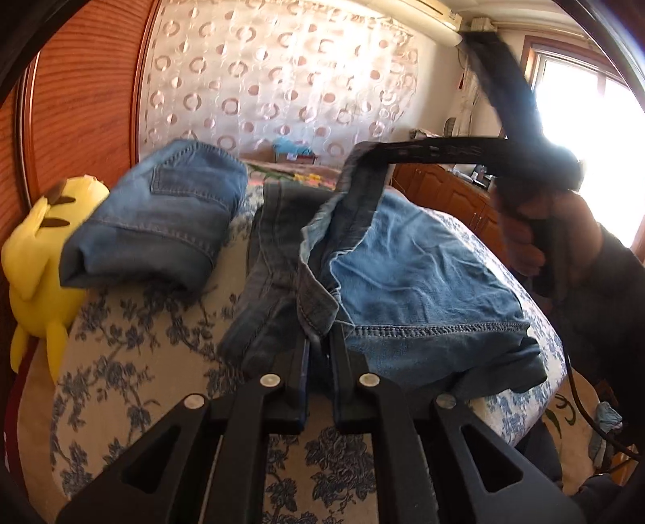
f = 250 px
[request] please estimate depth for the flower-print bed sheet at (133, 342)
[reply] 145 millimeters
